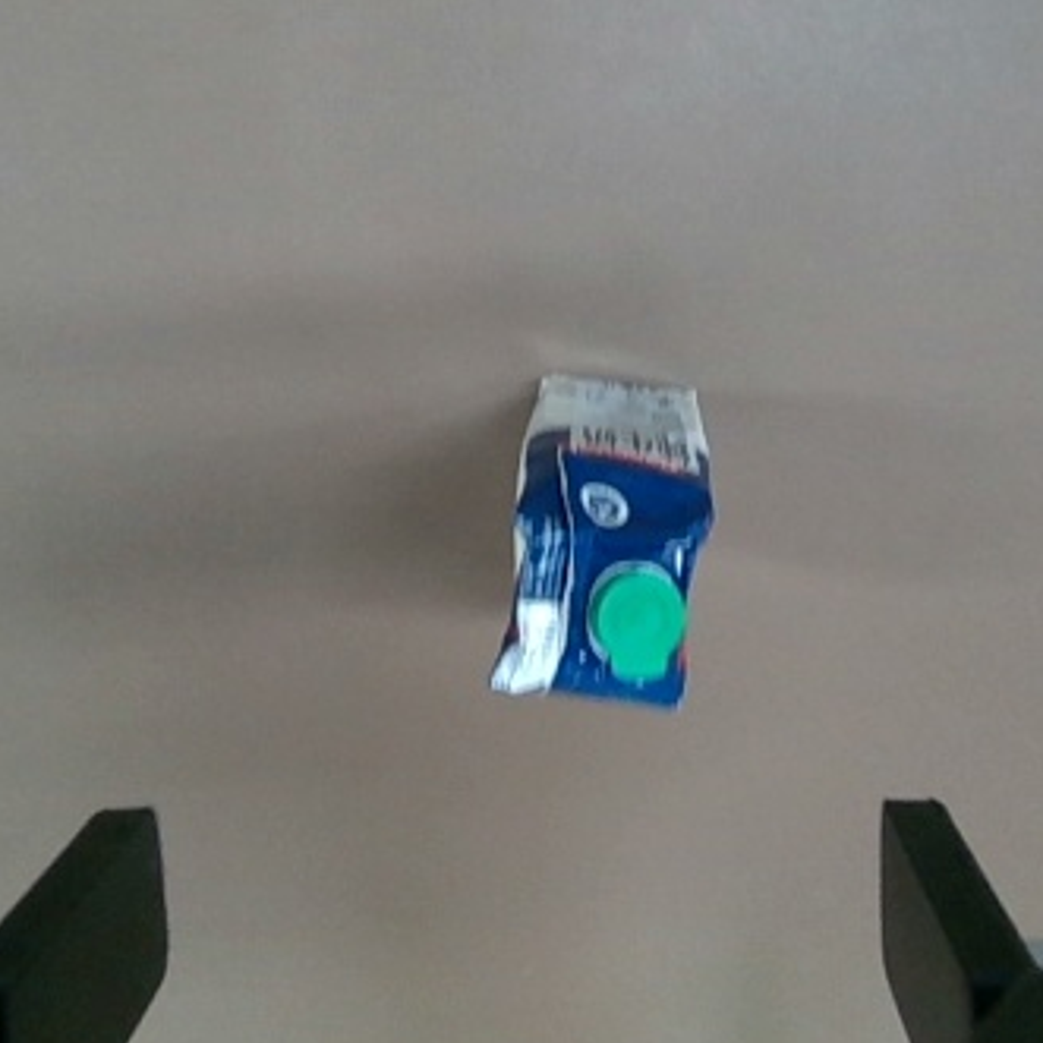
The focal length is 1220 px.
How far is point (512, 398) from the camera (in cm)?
59.4
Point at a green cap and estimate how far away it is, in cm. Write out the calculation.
Location: (634, 609)
Opposite edges: (638, 565), (638, 679)
Apparent size = 679 - 565 = 114 px
Physical size ≈ 3.7 cm
Depth = focal length × physical size / apparent size = 1220 × 3.7 / 114 = 39.6 cm
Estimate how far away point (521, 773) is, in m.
0.633
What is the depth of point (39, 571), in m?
0.611
